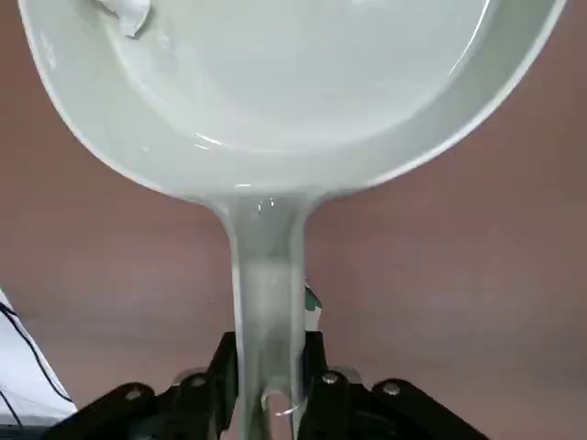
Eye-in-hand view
Prompt: between the dustpan at (275, 83) and the spot at pixel (66, 412) which is further from camera
Response: The spot at pixel (66, 412)

Prompt: between the spot at pixel (60, 349) and the spot at pixel (366, 245) which is further from camera
Response: The spot at pixel (60, 349)

Prompt: between the spot at pixel (503, 179) and the spot at pixel (521, 334) which is further from camera
Response: The spot at pixel (521, 334)

Prompt: between the spot at pixel (385, 92) and the spot at pixel (268, 349) which is further from camera
Response: The spot at pixel (385, 92)

Prompt: Calculate the distance from the dustpan at (275, 83) to the spot at pixel (503, 179).
Response: 26.9cm

